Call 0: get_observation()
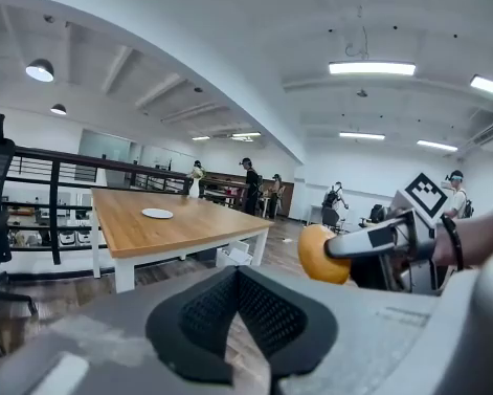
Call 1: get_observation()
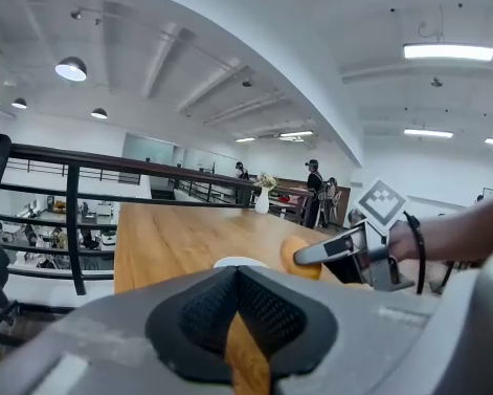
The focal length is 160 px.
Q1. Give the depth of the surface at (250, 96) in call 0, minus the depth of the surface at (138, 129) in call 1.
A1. -2.46 metres

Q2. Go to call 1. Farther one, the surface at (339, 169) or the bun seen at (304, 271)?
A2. The surface at (339, 169)

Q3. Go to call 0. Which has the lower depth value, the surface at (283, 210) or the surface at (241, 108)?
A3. The surface at (241, 108)

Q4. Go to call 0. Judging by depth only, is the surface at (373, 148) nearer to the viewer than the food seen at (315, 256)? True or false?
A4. False

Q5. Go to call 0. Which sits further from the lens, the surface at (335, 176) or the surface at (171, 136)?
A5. The surface at (171, 136)

